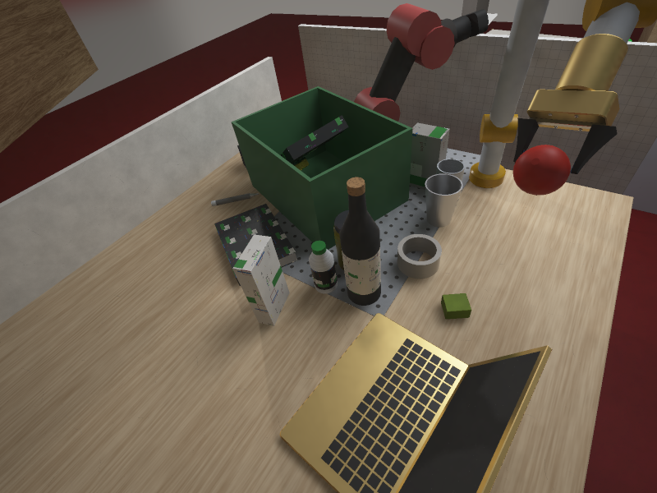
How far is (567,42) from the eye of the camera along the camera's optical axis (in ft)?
3.080

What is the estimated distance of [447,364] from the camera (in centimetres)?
64.2

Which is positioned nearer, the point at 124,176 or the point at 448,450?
the point at 448,450

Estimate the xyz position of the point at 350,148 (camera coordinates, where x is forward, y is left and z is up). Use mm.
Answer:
(1093, -68, 307)

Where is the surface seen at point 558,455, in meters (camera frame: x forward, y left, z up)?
(0.538, -0.354, -0.321)

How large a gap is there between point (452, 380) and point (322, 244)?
35.2cm

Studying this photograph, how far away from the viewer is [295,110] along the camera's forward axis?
1071 mm

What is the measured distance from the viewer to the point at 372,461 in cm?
54.9

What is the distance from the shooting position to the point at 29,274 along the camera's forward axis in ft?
2.867

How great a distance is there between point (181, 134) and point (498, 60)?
993mm

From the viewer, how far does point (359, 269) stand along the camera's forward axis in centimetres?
68.0

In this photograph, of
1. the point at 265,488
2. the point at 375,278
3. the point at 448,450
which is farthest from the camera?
the point at 375,278

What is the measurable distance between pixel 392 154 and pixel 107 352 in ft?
2.574

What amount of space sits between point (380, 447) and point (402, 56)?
0.906 metres

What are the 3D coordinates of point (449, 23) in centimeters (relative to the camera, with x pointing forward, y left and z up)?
(92.2, -31.9, 58.8)

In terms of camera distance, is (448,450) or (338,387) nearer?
(448,450)

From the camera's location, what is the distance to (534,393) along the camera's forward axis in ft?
1.978

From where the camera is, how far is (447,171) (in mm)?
959

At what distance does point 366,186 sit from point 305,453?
0.575 metres

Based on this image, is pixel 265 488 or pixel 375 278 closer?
pixel 265 488

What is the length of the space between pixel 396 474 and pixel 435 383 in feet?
0.530

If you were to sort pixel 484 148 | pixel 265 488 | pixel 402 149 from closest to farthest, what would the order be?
pixel 265 488 → pixel 402 149 → pixel 484 148

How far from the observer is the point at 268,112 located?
3.356 ft
